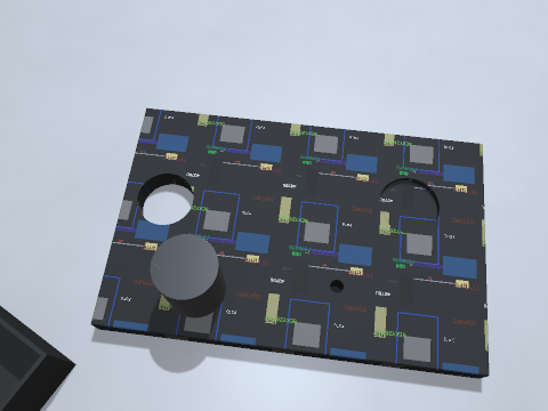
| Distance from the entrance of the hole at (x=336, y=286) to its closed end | 1.4 cm |
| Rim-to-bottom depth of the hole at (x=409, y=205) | 0.5 cm |
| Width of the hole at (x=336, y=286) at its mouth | 0.7 cm |
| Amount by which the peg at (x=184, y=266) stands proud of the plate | 4.1 cm |
